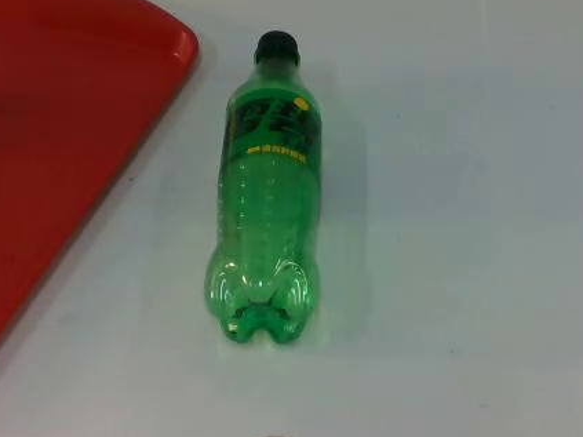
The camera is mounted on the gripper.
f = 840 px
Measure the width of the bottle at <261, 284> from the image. about 5.9 centimeters
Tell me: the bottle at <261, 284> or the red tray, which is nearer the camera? the bottle
